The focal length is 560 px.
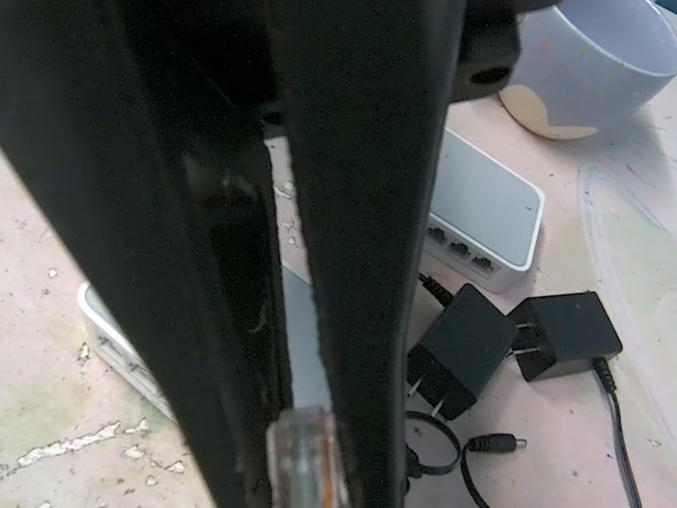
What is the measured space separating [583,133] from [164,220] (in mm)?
389

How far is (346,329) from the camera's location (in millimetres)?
65

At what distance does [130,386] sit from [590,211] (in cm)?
31.5

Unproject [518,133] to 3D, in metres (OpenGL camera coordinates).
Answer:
(0.129, 0.077, -0.408)

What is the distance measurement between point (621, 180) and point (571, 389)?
194 mm

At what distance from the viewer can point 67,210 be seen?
0.203ft

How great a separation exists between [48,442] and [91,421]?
0.015m

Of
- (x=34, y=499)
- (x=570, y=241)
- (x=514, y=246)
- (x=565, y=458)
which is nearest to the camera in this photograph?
(x=34, y=499)

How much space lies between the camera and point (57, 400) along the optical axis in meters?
0.204

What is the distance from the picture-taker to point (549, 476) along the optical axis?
262 millimetres

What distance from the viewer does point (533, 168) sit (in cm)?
39.2

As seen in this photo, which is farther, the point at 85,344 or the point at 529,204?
the point at 529,204

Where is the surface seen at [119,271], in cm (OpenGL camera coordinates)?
(-2.4, -0.2, -6.3)

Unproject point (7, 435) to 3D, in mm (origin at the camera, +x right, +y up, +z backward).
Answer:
(-113, -59, -193)

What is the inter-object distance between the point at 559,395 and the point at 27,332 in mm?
250

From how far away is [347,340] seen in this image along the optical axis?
0.065 meters

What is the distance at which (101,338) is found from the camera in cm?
21.1

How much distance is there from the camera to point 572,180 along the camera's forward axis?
1.317 feet

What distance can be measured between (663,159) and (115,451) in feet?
1.508

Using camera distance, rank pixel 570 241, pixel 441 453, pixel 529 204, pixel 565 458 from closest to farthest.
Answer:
pixel 441 453 < pixel 565 458 < pixel 529 204 < pixel 570 241

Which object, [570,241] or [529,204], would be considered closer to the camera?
[529,204]

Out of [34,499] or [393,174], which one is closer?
[393,174]

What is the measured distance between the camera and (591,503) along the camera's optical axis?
0.262 metres
